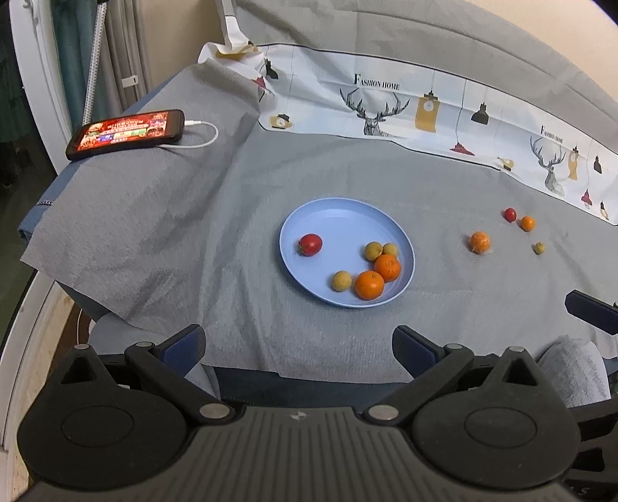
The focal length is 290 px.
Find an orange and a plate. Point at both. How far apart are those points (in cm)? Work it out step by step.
Orange: at (370, 283), depth ≈ 35.9 cm
Plate: at (346, 225), depth ≈ 44.5 cm
Difference across the image ≈ 8.4 cm
Depth difference = 44.5 - 35.9 = 8.6 cm
Total distance = √(difference across the image² + depth difference²) = √(8.4² + 8.6²) = 12.0 cm
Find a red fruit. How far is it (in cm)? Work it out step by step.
Position in the image: (309, 245)
Edges: (299, 247), (322, 242)
Size in the image = √((322 - 299)² + (247 - 242)²) = 24 px
Actual size ≈ 3.2 cm
Distance = focal length × actual size / size in the image = 290 × 3.2 / 24 = 38.7 cm
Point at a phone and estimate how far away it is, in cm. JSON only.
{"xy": [149, 129], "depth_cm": 29.7}
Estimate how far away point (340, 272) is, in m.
0.372
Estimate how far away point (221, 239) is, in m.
0.410
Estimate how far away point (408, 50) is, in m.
0.548
